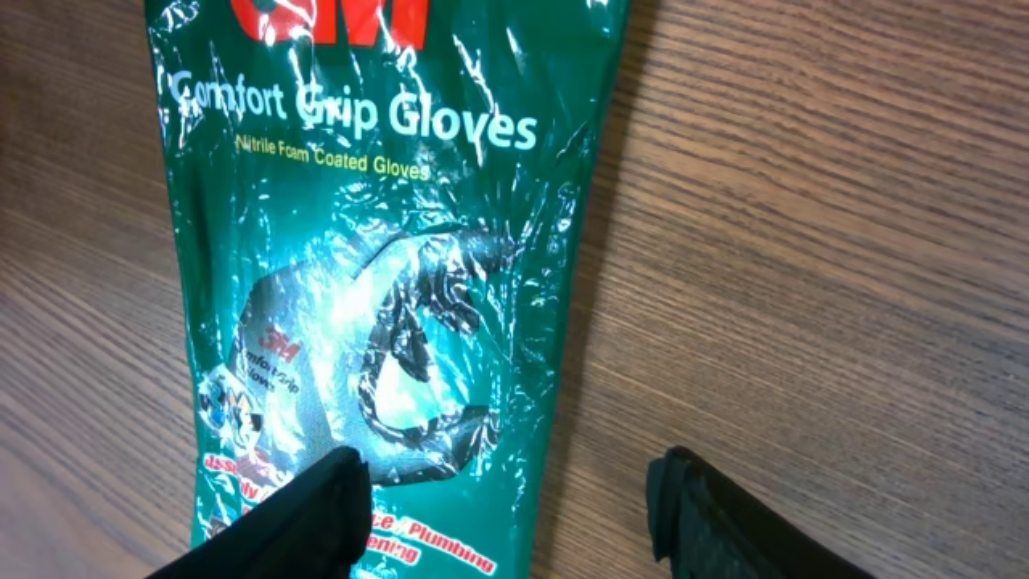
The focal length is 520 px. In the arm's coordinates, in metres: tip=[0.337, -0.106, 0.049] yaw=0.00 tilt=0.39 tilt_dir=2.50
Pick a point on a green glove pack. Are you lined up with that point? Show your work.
Green glove pack: at (380, 126)
Going straight down, the gripper lands at: (577, 363)
Gap right in the image: about -0.049 m
Gap up in the image: about 0.065 m
Image right, in the arm's axes = (cos(yaw), sin(yaw)) = (cos(0.00), sin(0.00)) = (1.000, 0.000)
Image up, in the arm's axes = (-sin(yaw), cos(yaw)) = (0.000, 1.000)
Move = gap right * image right + gap up * image up = -0.049 * (1.000, 0.000) + 0.065 * (0.000, 1.000) = (-0.049, 0.065) m
Target = tip + move = (0.337, -0.106) + (-0.049, 0.065) = (0.288, -0.041) m
Distance to move = sqrt((-0.049)^2 + 0.065^2) = 0.081 m
Lined up (within 0.02 m)? 0.081 >= 0.02, so no
